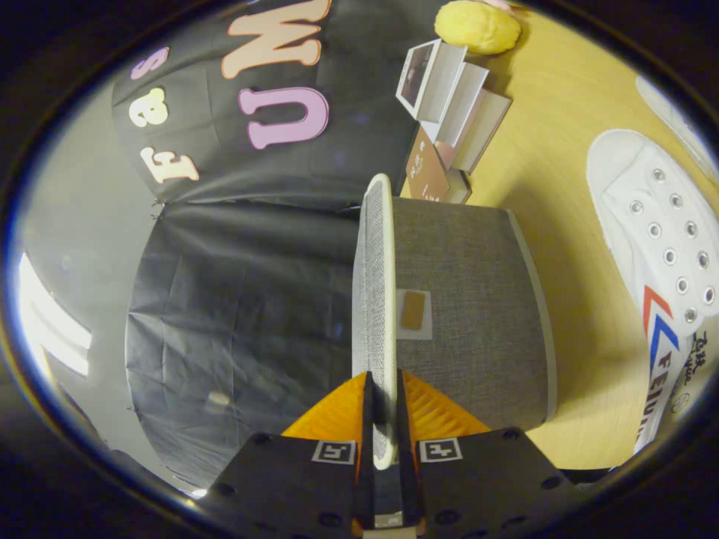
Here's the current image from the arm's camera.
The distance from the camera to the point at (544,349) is 0.17 m.
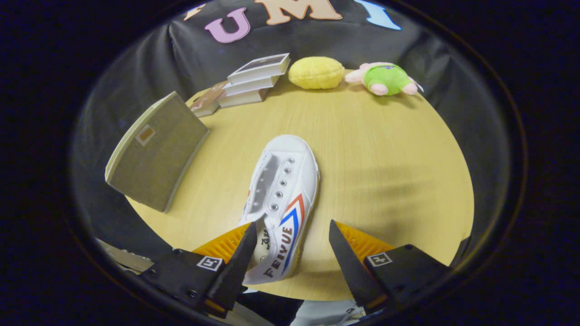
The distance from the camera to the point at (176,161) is 0.28 m.
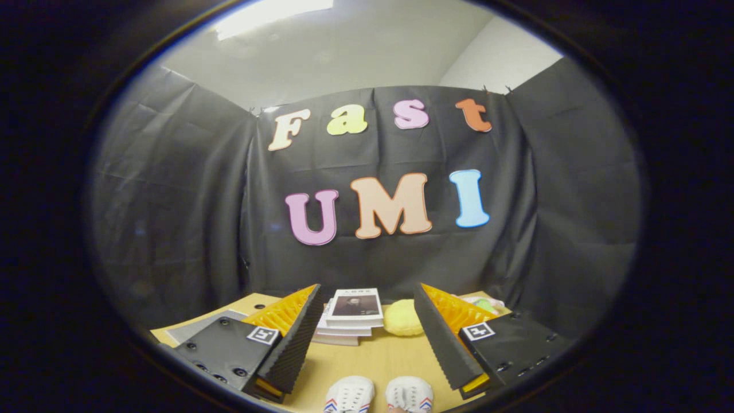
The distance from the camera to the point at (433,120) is 0.93 m.
